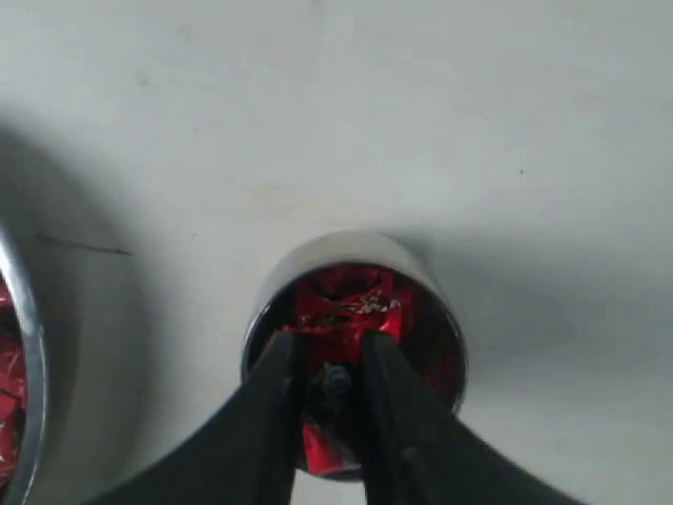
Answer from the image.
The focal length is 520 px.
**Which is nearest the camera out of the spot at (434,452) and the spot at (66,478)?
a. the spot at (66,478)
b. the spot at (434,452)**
b. the spot at (434,452)

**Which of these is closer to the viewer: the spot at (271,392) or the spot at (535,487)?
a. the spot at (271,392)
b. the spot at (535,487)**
b. the spot at (535,487)

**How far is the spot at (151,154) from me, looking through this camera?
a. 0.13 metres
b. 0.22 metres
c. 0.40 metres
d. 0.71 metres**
b. 0.22 metres

